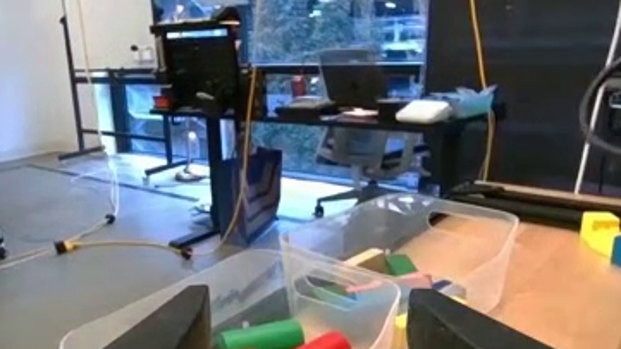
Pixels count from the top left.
- Does the camera see pixel [167, 332] at a greater distance than pixel [140, 174]? Write 1 for yes and 0 for no.
- 0
- Guess how far pixel [181, 310] is from the lens. I need it in metres. Tell me briefly.
- 0.09m from the camera.
- Could you check if pixel [494, 6] is closer to the camera than 1.5m? Write 1 for yes and 0 for no.
- 0
- Need to know if pixel [95, 4] is further from the camera than pixel [475, 74]. Write 1 for yes and 0 for no.
- 1
- In this image, is pixel [568, 165] over 4m away from the camera? Write 1 for yes and 0 for no.
- 0
- How far is pixel [475, 74] away from pixel [140, 174] (metres)? Tell me briefly.
- approx 2.61m
